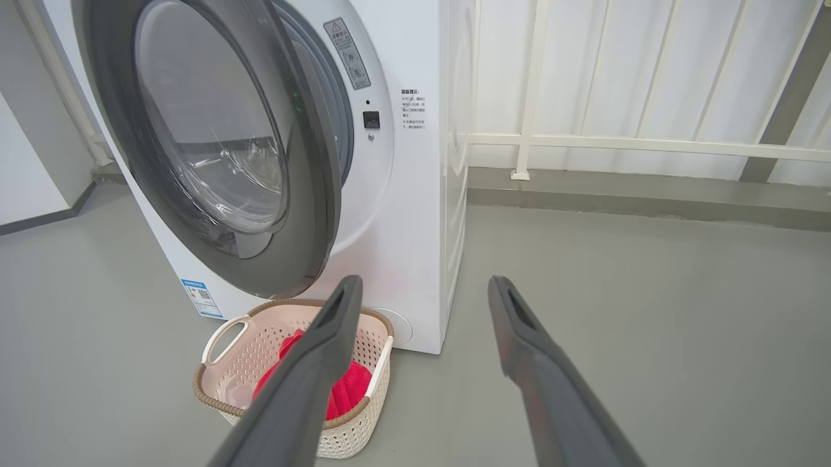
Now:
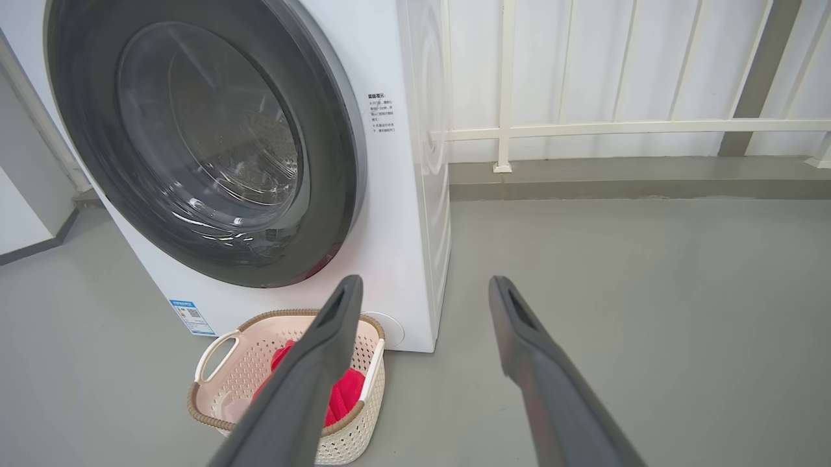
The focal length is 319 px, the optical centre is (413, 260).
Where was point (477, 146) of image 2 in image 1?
[496, 151]
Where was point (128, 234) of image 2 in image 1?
[145, 210]
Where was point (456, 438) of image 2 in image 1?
[457, 442]
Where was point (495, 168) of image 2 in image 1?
[512, 175]
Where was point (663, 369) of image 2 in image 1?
[672, 391]
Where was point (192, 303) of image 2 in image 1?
[203, 285]
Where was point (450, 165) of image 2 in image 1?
[469, 168]
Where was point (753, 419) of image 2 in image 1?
[759, 450]
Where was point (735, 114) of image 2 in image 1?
[761, 140]
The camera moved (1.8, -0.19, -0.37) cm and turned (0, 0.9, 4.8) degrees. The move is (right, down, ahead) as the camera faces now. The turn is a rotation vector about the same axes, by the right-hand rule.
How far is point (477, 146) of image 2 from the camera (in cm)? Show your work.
Same point in image 1: (496, 151)
Lens distortion: small
Without the rotation = (496, 151) rotated by (0, -0.9, -4.8) degrees = (481, 145)
Parallax in x = 481 − 477 = 4 px, too small to triangulate
Depth ≈ 136.7 cm
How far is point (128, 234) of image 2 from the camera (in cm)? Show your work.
Same point in image 1: (145, 210)
Lens distortion: small
Without the rotation = (145, 210) rotated by (0, -0.9, -4.8) degrees = (133, 232)
Parallax in x = 133 − 128 = 5 px, too small to triangulate
Depth ≈ 62.6 cm
